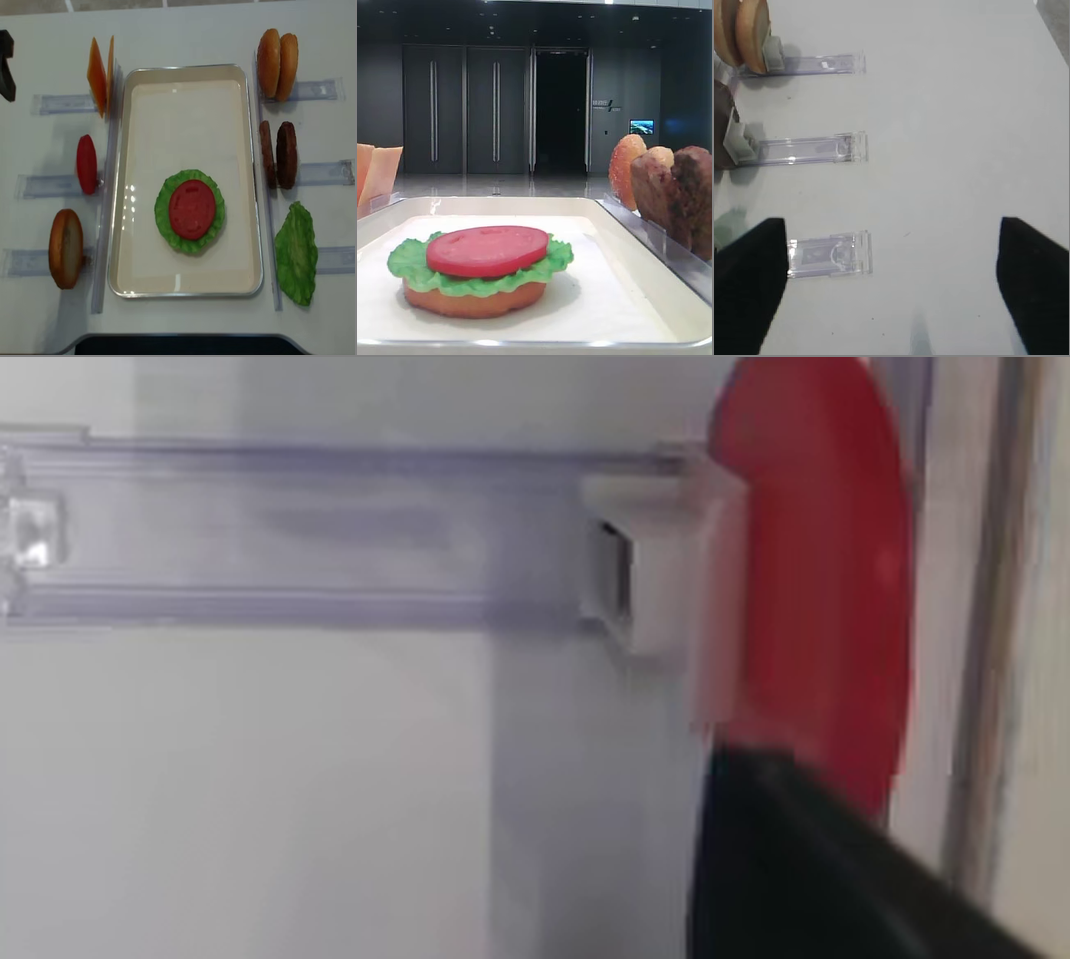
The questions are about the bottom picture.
Query: Hey, is the hand aimed at the tomato slice at pixel (x=822, y=565) to within about 4 cm?
[a] Yes [b] No
Result: [b] No
Query: Along the approach direction, how far is the tomato slice at pixel (x=822, y=565) past the fingertips?
[a] 2.0 cm [b] 10.3 cm [c] 3.4 cm [d] 5.9 cm
Result: [b] 10.3 cm
